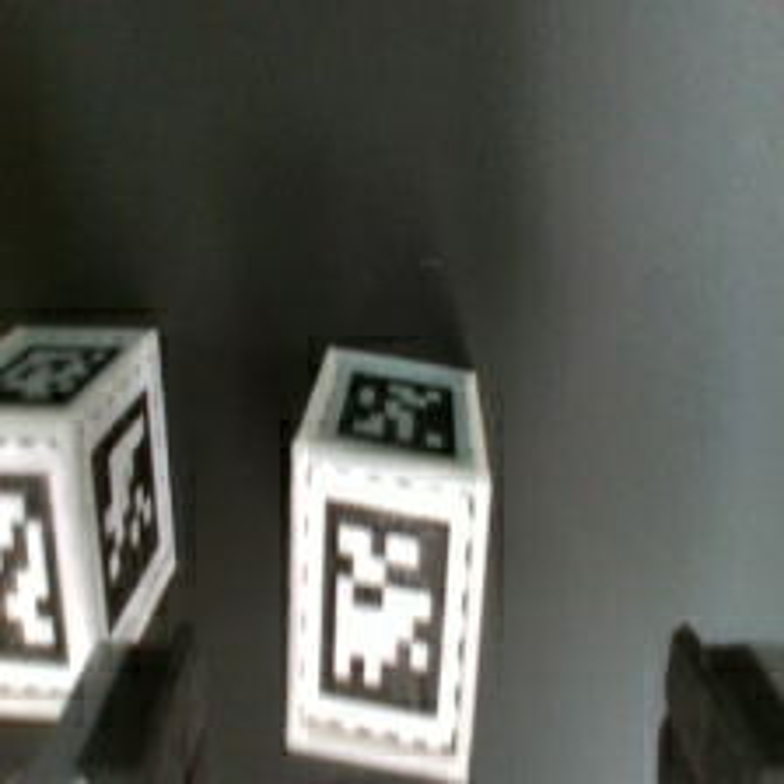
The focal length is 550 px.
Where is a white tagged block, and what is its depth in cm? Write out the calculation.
Position in the image: (390, 481)
Endpoints: (293, 557), (482, 571)
Size in pixels = sqrt((482 - 293)**2 + (571 - 557)**2) = 190 px
True size ~ 3.0 cm
Depth = focal length * true size / size in pixels = 550 * 3.0 / 190 = 8.7 cm
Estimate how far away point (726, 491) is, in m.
0.114
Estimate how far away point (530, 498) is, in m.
0.117
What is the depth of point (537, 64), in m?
0.102
